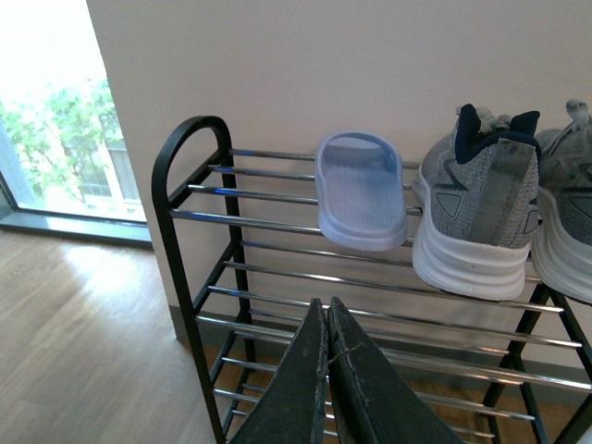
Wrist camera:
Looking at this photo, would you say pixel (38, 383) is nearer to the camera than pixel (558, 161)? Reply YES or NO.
NO
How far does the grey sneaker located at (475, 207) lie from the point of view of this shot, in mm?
238 millimeters.
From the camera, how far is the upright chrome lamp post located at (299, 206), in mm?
I don't see the upright chrome lamp post anywhere in the frame.
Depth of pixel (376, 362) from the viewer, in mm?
Around 73 millimeters.
